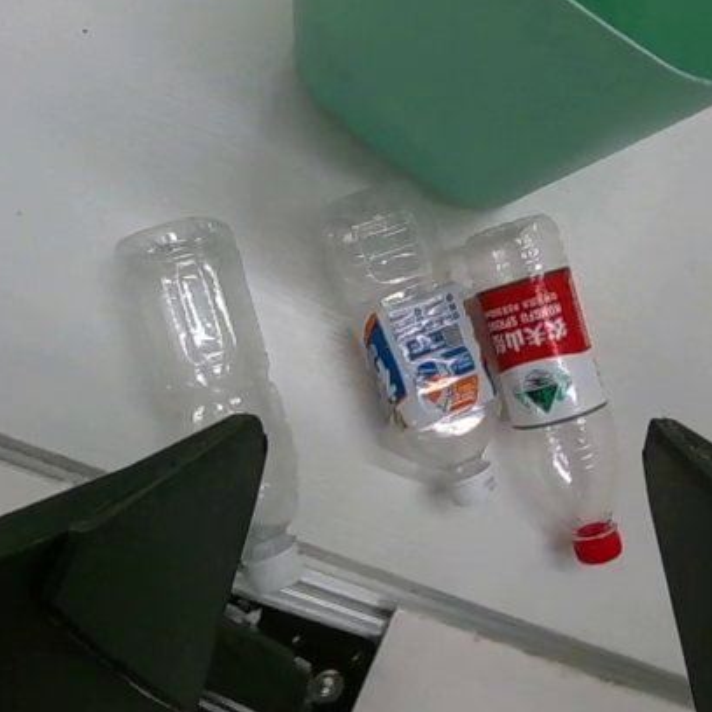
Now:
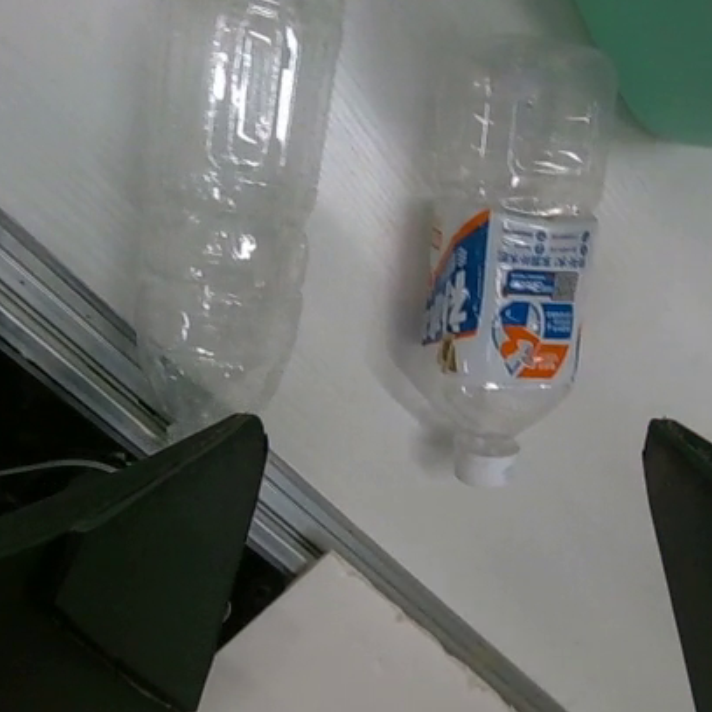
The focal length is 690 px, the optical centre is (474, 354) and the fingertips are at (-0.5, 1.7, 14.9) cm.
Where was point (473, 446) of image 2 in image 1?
[456, 477]
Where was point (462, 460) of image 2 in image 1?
[453, 490]
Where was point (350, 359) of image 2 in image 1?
[346, 457]
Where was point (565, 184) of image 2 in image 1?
[417, 272]
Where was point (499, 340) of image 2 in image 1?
[425, 392]
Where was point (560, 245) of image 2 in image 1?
[434, 311]
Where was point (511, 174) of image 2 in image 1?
[378, 283]
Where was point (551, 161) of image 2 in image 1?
[397, 263]
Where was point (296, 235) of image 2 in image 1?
[265, 385]
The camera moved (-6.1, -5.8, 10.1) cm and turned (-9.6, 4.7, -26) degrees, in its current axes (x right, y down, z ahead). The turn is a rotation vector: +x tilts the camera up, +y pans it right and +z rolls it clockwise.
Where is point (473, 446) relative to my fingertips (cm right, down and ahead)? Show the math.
In image 1: (456, 477)
Lens distortion: small
With the camera's turn undone = (456, 477) rotated by (9.6, -4.7, 26) degrees = (375, 332)
Parallax in y = 332 - 446 = -114 px
Pixels from centre = 332 - 354 = -22 px
Depth = (focal length * move down - pixels from centre * move ahead) / parallax = (690 * (-5.8) - (-22) * 10.1) / (-114) = (-4002 - (-222.2)) / (-114) = -3779.8 / (-114) = 33.2 cm
Right of the camera = (x - centre x) * depth / focal length = (473 - 474) * 33.2 / 690 = 0.0 cm
Down from the camera = (y - centre y) * depth / focal length = (446 - 354) * 33.2 / 690 = 4.4 cm
From the fingertips = (right, down, depth) - fingertips = (0.0, 4.4, 33.2) - (-0.5, 1.7, 14.9) = (0.5, 2.7, 18.3) cm
Between the fingers? no
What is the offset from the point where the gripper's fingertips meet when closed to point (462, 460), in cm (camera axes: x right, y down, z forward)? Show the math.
In image 1: (453, 490)
Lens distortion: small
With the camera's turn undone = (453, 490) rotated by (9.6, -4.7, 26) degrees = (367, 342)
Parallax in y = 342 - 460 = -118 px
Pixels from centre = 342 - 354 = -12 px
Depth = (focal length * move down - pixels from centre * move ahead) / parallax = (690 * (-5.8) - (-12) * 10.1) / (-118) = (-4002 - (-121.2)) / (-118) = -3880.8 / (-118) = 32.9 cm
Right of the camera = (x - centre x) * depth / focal length = (462 - 474) * 32.9 / 690 = -0.6 cm
Down from the camera = (y - centre y) * depth / focal length = (460 - 354) * 32.9 / 690 = 5.1 cm
From the fingertips = (right, down, depth) - fingertips = (-0.6, 5.1, 32.9) - (-0.5, 1.7, 14.9) = (-0.1, 3.4, 18.0) cm
Between the fingers? no
